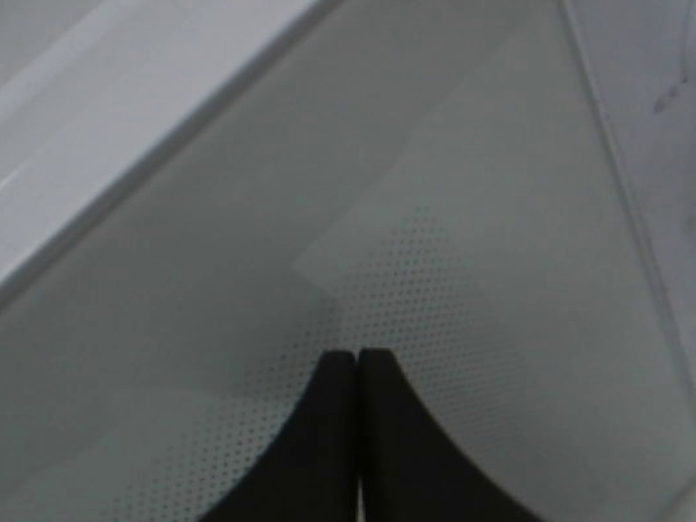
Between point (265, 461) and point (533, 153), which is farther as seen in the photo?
point (533, 153)

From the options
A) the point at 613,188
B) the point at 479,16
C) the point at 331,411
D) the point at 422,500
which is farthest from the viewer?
the point at 613,188

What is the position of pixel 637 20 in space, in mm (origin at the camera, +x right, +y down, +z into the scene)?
(60, -50, 132)

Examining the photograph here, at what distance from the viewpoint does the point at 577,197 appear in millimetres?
151

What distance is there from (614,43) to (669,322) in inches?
3.95

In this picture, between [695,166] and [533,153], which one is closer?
[533,153]

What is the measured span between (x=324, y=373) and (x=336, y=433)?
0.73 inches

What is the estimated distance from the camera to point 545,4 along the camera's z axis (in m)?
0.12

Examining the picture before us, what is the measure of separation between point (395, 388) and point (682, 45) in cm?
10.4

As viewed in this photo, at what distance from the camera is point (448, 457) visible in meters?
0.08

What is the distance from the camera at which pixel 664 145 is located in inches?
6.16

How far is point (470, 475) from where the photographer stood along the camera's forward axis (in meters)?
0.08

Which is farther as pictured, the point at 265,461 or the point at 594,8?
the point at 594,8

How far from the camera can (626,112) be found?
14.5 centimetres

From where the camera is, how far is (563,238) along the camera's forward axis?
0.16 meters

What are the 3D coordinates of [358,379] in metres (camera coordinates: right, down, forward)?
(0.002, 0.019, 0.105)

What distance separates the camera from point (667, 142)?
0.16 m

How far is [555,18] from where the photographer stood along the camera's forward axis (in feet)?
0.41

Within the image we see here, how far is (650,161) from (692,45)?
0.03 m

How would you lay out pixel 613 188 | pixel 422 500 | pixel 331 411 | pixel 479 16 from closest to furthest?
pixel 422 500 < pixel 331 411 < pixel 479 16 < pixel 613 188

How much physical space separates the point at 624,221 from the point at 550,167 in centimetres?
3.4

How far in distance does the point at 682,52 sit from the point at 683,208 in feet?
0.15

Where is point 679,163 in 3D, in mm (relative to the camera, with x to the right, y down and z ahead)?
(84, -25, 163)
